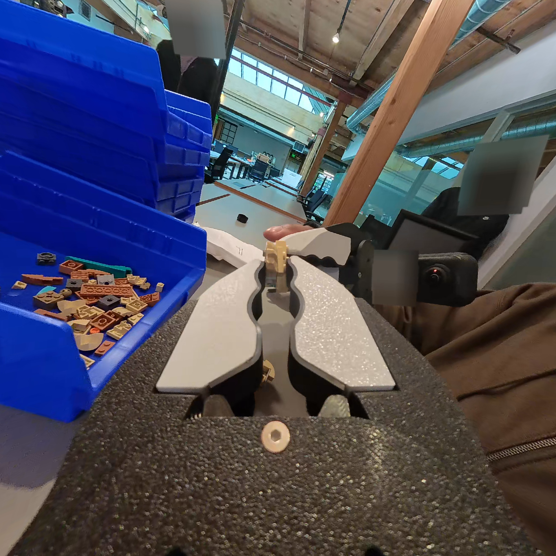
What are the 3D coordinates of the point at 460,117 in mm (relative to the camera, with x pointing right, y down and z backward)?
(2307, -2039, -2957)

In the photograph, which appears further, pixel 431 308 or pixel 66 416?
pixel 431 308

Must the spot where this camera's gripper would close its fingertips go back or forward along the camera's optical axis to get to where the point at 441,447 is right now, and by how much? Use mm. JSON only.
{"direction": "back", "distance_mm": 93}

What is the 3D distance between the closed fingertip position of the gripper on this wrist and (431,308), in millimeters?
397

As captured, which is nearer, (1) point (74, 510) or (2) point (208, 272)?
(1) point (74, 510)

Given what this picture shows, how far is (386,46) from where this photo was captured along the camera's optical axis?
12.552 feet

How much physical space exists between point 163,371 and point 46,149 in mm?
395

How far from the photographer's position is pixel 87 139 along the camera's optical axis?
29.0cm

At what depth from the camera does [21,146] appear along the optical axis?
29.5 centimetres

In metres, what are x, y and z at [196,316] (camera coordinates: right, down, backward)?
(-0.030, 0.014, -0.086)

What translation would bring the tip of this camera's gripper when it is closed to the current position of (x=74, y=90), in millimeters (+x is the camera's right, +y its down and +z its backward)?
(-234, -207, -125)

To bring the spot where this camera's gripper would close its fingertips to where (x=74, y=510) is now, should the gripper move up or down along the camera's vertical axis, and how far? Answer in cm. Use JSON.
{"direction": "down", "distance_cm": 5.2}

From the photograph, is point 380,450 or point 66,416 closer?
point 380,450

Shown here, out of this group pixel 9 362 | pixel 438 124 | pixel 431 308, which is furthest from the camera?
pixel 438 124

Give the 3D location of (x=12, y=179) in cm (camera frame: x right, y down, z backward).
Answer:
(-32.2, -11.9, -28.2)

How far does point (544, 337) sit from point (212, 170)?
4453 mm

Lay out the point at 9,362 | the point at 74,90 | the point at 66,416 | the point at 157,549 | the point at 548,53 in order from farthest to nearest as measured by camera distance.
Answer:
the point at 548,53, the point at 74,90, the point at 66,416, the point at 9,362, the point at 157,549

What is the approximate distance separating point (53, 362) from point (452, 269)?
0.916 feet

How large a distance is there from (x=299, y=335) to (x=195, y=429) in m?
0.040

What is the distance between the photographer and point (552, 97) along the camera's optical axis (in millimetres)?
1904

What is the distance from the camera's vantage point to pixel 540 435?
23.8 centimetres

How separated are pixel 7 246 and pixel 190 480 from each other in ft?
1.314

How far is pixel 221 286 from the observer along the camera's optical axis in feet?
0.335

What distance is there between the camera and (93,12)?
4.846 m

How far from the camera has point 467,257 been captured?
0.188 meters

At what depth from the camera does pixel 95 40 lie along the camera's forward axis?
25.0cm

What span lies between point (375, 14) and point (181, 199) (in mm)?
4961
